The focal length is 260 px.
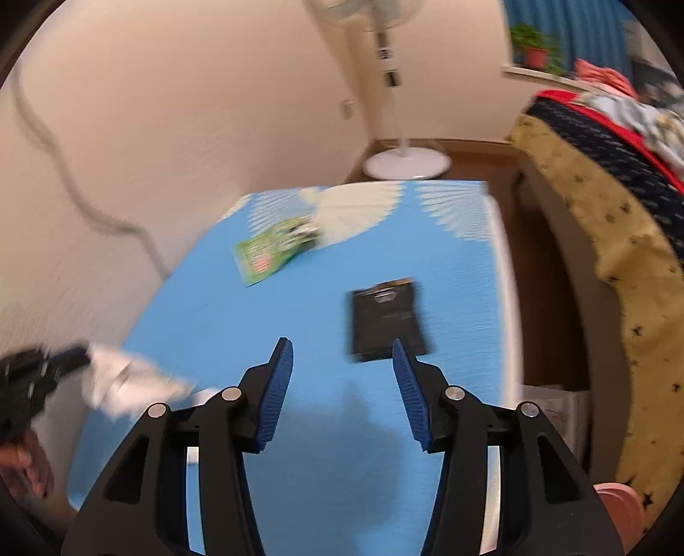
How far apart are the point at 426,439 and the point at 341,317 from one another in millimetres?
195

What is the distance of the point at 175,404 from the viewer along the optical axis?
0.189 m

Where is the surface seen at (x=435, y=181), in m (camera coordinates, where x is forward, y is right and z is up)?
(0.367, 0.145, 0.152)

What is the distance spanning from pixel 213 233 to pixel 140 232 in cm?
14.6

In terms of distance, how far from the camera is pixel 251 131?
0.507 meters

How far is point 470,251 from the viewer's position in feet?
0.868

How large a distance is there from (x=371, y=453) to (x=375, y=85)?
56.58 inches

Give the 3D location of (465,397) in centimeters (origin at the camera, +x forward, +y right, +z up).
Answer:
(7.3, 4.0, -3.8)

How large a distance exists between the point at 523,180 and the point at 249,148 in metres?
1.003

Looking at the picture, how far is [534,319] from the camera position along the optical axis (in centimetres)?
53.1

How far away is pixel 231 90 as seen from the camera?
0.419 m

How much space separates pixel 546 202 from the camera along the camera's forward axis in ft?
1.801

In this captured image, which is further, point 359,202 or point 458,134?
point 458,134

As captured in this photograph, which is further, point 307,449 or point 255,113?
point 255,113

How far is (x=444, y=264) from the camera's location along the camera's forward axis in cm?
26.6

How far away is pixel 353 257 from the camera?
1.025 ft

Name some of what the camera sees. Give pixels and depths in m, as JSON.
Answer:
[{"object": "black packet", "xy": [384, 316], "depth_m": 0.243}]

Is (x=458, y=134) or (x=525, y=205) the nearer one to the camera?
(x=525, y=205)
